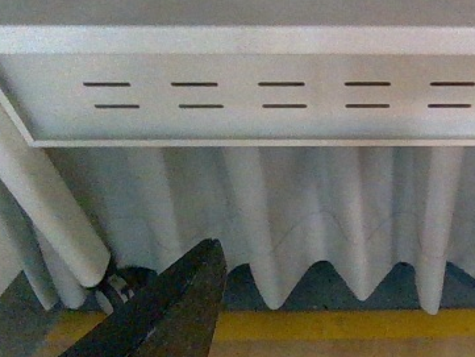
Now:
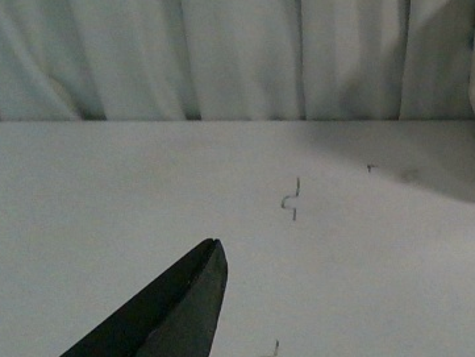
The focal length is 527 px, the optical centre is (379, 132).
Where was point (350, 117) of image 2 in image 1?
hidden
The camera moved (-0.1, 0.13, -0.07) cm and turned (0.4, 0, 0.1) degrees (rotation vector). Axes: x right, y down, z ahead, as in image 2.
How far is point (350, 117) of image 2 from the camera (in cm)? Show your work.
Match in image 1: hidden, so can't triangulate
Depth by eye: about 66.9 cm
